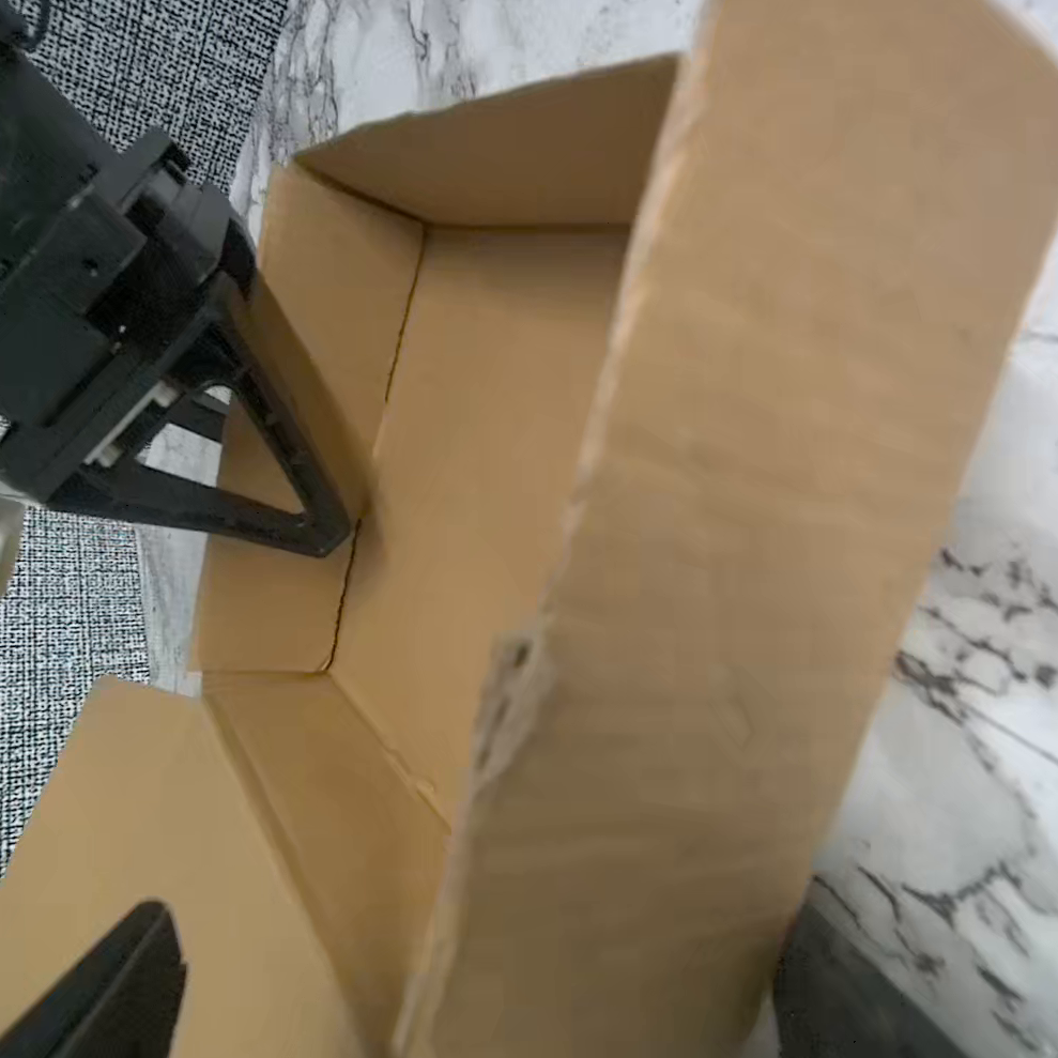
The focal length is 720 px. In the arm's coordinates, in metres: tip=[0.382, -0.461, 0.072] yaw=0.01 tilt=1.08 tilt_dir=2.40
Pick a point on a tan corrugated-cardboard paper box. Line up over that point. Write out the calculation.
Tan corrugated-cardboard paper box: pixel (638, 320)
Spot straight below the gripper: (717, 869)
Gap right in the image ≈ 0.048 m (measured parallel to the ground, though from here the point appears left of the landing spot)
Gap up in the image ≈ 0.059 m
Image right, in the arm's axes = (cos(yaw), sin(yaw)) = (cos(0.01), sin(0.01)) = (1.000, 0.010)
Image up, in the arm's axes = (-sin(yaw), cos(yaw)) = (-0.010, 1.000)
Move = gap right × image right + gap up × image up = 0.048 × (1.000, 0.010) + 0.059 × (-0.010, 1.000) = (0.047, 0.059) m
New position = tip + move = (0.382, -0.461) + (0.047, 0.059) = (0.429, -0.402) m
Length of the move = √(0.047² + 0.059²) = 0.075 m
Lined up before moving (within 0.02 m)? 0.075 ≥ 0.02, so no
